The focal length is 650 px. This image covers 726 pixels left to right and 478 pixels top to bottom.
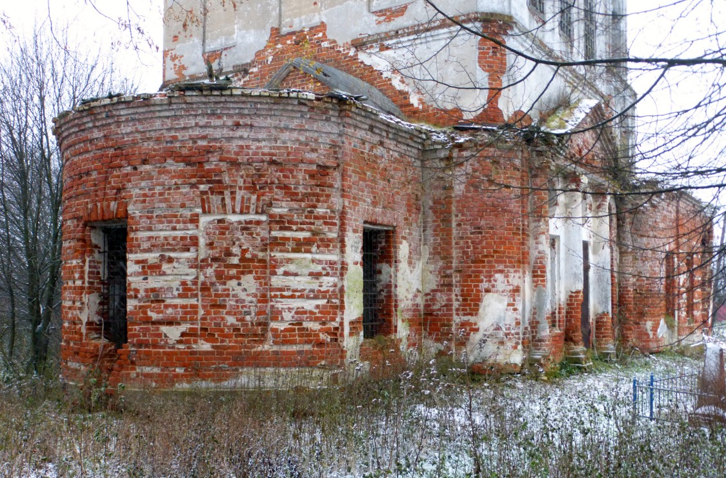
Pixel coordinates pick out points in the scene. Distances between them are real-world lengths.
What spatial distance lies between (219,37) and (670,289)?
1247cm

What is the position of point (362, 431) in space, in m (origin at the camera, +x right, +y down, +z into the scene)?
(-0.01, 1.83, 6.21)

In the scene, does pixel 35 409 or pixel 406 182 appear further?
pixel 406 182

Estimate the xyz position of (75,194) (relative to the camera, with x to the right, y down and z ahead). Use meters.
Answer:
(-3.78, -0.59, 8.58)

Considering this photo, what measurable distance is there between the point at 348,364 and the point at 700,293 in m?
14.0

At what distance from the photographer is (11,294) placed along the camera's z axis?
485 inches

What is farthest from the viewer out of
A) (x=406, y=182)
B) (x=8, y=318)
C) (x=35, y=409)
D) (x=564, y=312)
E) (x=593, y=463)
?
(x=8, y=318)

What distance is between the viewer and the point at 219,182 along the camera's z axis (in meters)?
7.81

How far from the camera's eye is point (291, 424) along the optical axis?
6.72 meters

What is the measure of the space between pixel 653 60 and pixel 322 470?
12.8 feet

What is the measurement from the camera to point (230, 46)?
46.1 feet

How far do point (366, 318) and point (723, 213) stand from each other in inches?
212

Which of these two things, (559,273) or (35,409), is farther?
(559,273)

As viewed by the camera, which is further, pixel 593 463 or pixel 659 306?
pixel 659 306

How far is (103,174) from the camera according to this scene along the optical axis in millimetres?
8195

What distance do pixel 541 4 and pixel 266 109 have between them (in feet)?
23.3

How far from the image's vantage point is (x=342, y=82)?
10.9 metres

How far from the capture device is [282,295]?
25.6 feet

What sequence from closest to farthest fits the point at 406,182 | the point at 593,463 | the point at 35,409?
the point at 593,463
the point at 35,409
the point at 406,182

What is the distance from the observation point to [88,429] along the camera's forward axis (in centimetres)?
583

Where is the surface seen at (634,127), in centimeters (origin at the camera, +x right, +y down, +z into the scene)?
(212, -87, 510)

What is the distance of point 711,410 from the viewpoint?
7.23 m

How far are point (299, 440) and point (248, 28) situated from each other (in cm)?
1042
